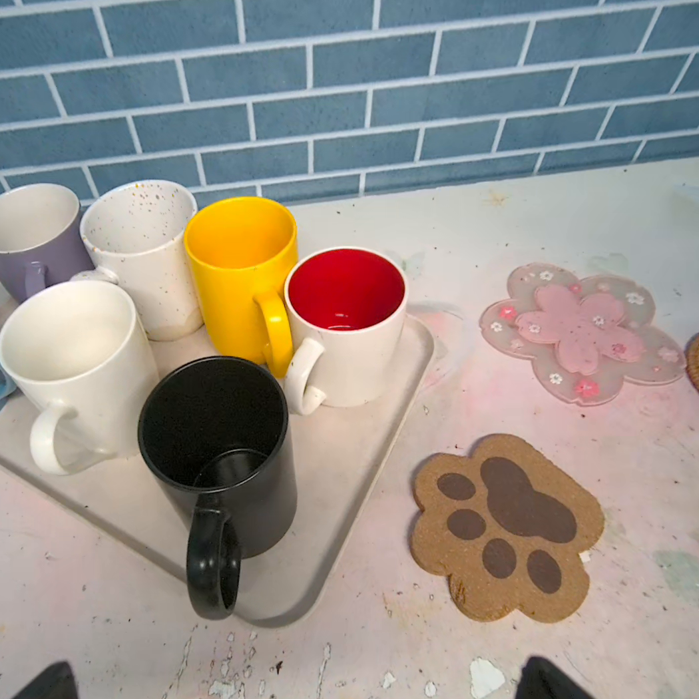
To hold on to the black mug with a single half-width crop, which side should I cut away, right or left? Right
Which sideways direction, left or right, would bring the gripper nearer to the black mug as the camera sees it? Left
